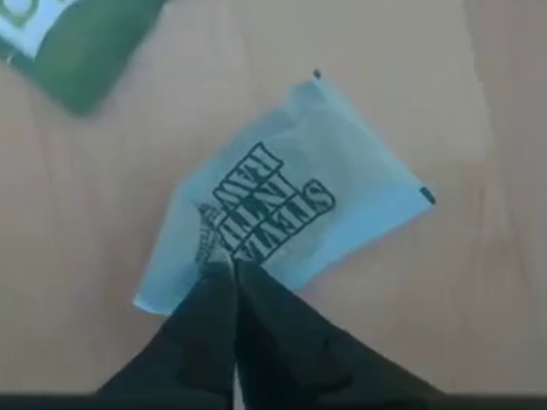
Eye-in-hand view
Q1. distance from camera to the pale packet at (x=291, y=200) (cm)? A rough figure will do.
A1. Approximately 10 cm.

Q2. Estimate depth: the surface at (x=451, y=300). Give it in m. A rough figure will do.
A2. Approximately 0.11 m.

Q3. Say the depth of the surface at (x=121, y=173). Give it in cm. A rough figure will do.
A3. Approximately 9 cm.

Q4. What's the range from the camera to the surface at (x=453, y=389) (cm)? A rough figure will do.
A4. Approximately 11 cm.

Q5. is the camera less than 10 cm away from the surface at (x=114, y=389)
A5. Yes.

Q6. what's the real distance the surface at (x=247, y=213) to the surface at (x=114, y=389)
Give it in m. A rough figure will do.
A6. Approximately 0.05 m.

